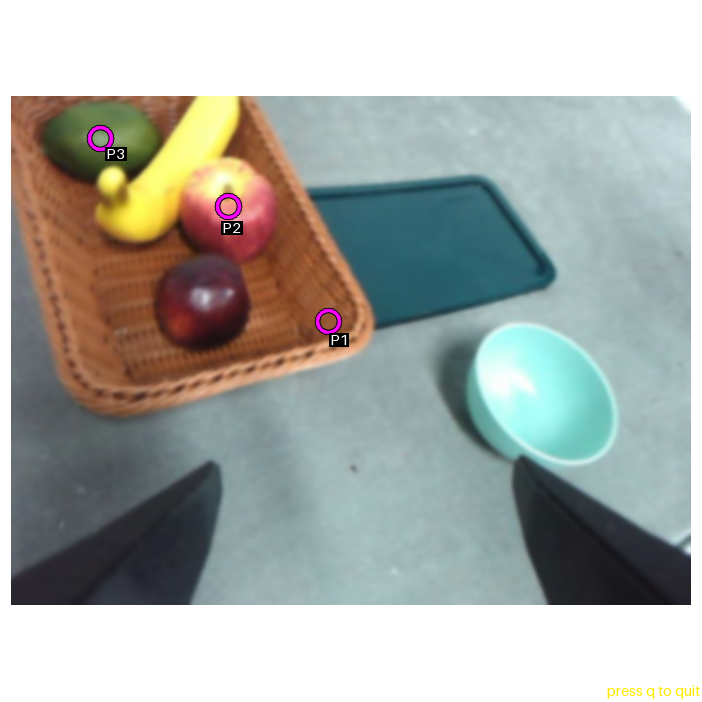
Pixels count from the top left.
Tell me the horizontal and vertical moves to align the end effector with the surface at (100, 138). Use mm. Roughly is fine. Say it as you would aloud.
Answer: left: two hundred millimetres / up: eighty-six millimetres
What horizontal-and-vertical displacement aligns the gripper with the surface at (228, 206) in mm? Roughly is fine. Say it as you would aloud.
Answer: left: one hundred millimetres / up: forty millimetres
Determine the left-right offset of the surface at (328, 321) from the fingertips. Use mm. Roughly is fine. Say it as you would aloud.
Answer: left: thirty-one millimetres
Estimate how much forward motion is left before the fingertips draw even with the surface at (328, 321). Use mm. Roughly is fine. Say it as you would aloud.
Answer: two hundred fifty-eight millimetres
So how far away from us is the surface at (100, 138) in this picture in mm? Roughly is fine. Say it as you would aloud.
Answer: three hundred eighty millimetres
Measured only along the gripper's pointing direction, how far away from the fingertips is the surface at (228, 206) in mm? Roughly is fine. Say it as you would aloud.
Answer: two hundred sixty-seven millimetres
